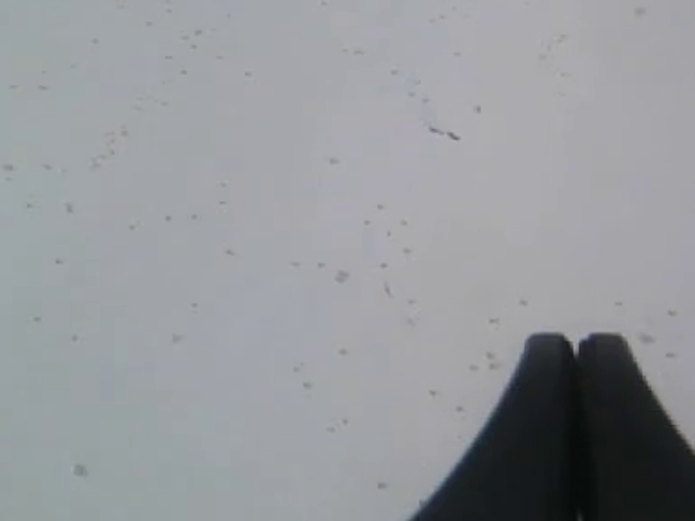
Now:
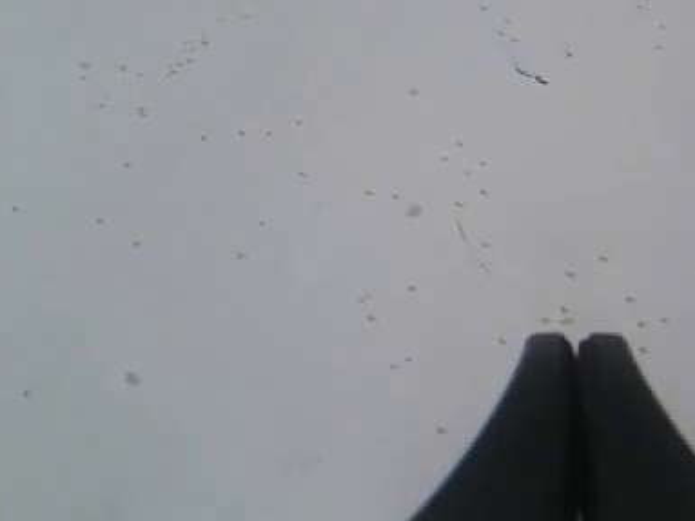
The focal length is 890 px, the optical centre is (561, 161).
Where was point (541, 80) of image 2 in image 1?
[453, 136]
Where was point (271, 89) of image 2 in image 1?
[193, 172]
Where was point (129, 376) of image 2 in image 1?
[78, 468]
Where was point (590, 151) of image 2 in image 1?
[505, 200]
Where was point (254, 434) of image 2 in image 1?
[201, 512]
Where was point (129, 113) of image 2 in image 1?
[55, 210]
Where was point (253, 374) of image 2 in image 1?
[195, 454]
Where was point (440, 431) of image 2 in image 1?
[380, 486]
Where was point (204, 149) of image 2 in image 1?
[131, 238]
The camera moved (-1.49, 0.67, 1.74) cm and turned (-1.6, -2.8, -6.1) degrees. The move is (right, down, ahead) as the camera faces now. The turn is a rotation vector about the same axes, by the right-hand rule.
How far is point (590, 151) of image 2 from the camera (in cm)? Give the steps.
Match in image 1: (505, 200)
Lens distortion: small
Corrected for the turn = (505, 200) rotated by (1.6, 2.8, 6.1) degrees = (546, 171)
Disparity in x = 546 - 590 = -44 px
Pixels from centre = 546 - 561 = -15 px
Depth = (focal length * move right - pixels from centre * move ahead) / disparity = (890 * (-1.49) - (-15) * 1.74) / (-44) = (-1326.1 - (-26.1)) / (-44) = -1300 / (-44) = 29.5 cm
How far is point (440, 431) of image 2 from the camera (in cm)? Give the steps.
Match in image 1: (380, 486)
Lens distortion: small
Corrected for the turn = (380, 486) rotated by (1.6, 2.8, 6.1) degrees = (395, 437)
Disparity in x = 395 - 440 = -45 px
Pixels from centre = 395 - 561 = -166 px
Depth = (focal length * move right - pixels from centre * move ahead) / disparity = (890 * (-1.49) - (-166) * 1.74) / (-45) = (-1326.1 - (-288.84)) / (-45) = -1037.26 / (-45) = 23.1 cm
